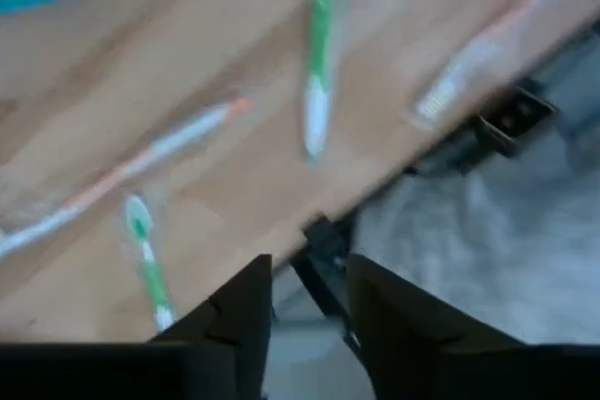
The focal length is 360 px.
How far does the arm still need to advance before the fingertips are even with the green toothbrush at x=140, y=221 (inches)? Approx. 4.7 inches.
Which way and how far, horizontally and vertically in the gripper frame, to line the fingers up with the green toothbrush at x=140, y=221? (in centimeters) Left 9.8 centimeters; down 3.6 centimeters.
